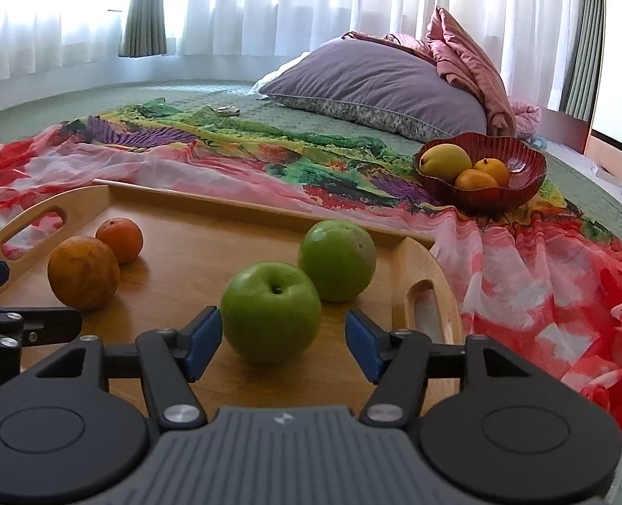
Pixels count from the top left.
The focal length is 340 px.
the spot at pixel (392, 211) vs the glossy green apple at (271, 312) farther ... the spot at pixel (392, 211)
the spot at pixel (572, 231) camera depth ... 39.8 cm
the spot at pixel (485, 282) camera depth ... 29.6 cm
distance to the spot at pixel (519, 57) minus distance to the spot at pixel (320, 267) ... 96.6 cm
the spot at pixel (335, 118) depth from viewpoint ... 89.8 cm
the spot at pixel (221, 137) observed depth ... 54.4 cm
